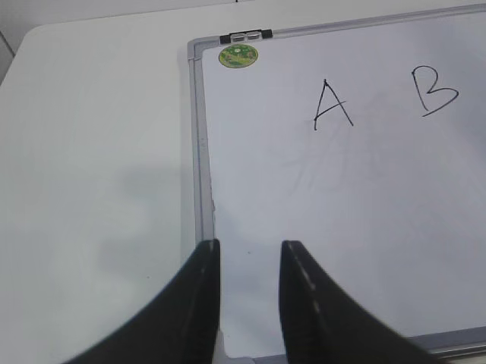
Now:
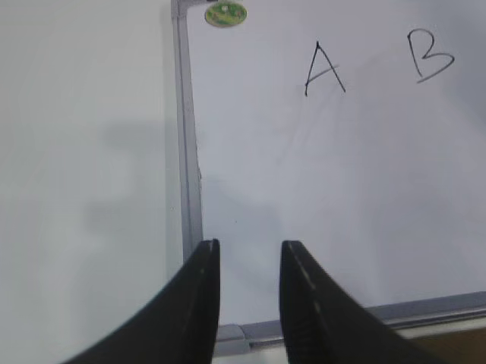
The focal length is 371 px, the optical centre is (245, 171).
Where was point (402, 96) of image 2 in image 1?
[409, 129]
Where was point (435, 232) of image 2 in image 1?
[447, 262]
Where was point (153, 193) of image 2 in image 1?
[168, 224]
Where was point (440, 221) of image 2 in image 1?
[452, 251]
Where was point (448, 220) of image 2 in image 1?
[460, 249]
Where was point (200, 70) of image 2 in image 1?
[214, 107]
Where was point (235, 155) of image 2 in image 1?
[248, 187]
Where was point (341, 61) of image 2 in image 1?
[348, 97]
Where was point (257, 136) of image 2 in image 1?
[269, 169]
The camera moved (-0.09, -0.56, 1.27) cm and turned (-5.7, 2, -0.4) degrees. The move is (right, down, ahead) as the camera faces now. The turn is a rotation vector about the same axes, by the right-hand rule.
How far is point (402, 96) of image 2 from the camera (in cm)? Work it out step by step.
In image 1: (409, 129)
Lens distortion: small
Without the rotation = (409, 129) rotated by (5.7, -2, 0.4) degrees = (397, 93)
Parallax in x = 397 - 402 = -5 px, too small to triangulate
Depth ~ 38.9 cm
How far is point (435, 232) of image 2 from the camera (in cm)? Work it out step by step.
In image 1: (447, 262)
Lens distortion: small
Without the rotation = (447, 262) rotated by (5.7, -2, 0.4) degrees = (426, 224)
Parallax in x = 426 - 435 = -9 px, too small to triangulate
Depth ~ 31.7 cm
